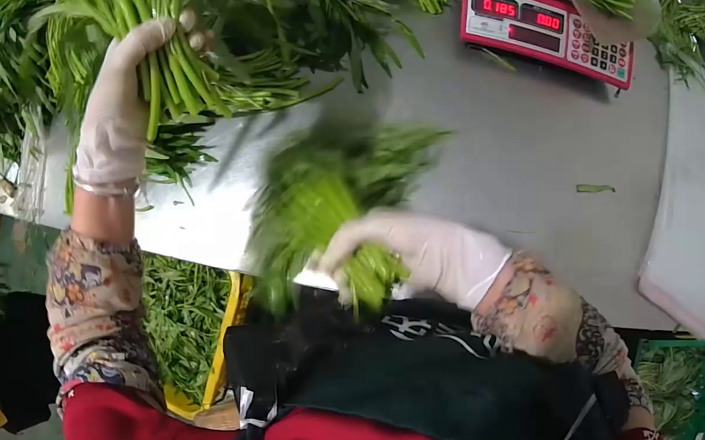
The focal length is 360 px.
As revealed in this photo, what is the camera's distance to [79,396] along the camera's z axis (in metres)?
0.189

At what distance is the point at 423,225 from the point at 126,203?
239 mm

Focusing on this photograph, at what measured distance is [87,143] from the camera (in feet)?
0.692

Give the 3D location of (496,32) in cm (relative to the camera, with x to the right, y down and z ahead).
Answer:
(22.2, -27.6, 45.3)

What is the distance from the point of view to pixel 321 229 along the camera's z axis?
0.314 meters

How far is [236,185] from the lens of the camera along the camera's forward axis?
504 mm

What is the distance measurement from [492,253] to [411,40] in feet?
1.272

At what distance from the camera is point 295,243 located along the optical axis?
13.31 inches

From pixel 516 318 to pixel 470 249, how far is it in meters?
0.068

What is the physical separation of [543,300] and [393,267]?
0.129 m

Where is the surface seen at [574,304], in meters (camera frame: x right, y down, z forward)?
(0.186, 0.067, 0.252)

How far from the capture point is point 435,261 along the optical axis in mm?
273

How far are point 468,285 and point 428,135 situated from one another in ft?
0.877

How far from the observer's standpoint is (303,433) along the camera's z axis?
18.6 centimetres

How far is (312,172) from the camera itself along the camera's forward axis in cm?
34.6

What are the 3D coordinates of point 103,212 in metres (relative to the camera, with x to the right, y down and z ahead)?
(-0.197, -0.008, 0.239)

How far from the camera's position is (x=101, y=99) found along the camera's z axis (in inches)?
7.87
